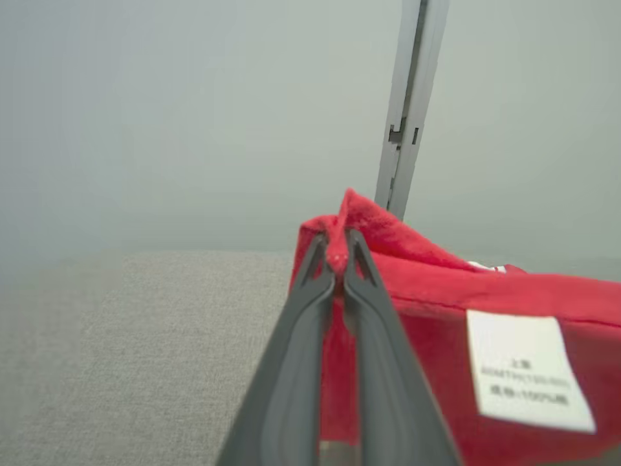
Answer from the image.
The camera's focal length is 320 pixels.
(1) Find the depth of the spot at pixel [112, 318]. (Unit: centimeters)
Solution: Around 30.7 cm
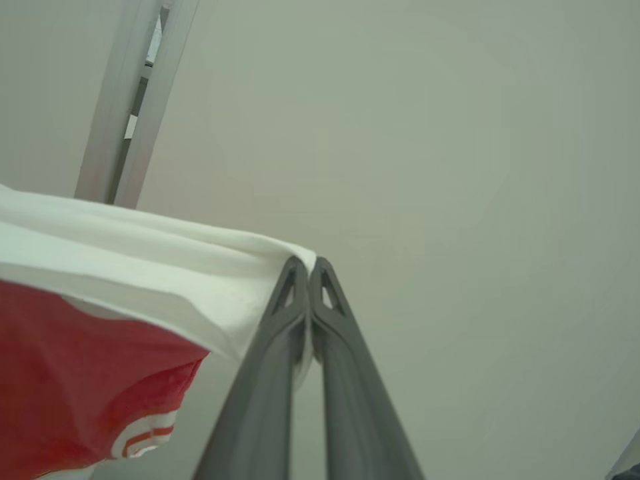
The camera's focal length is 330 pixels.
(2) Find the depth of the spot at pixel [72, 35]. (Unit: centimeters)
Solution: Around 39.2 cm
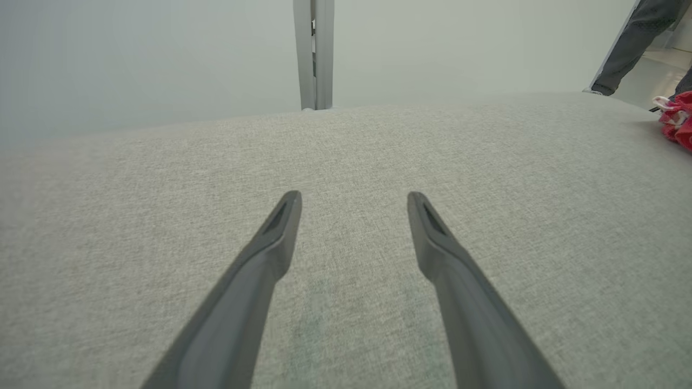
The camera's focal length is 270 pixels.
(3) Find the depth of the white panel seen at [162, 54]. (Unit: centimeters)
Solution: Around 46.6 cm
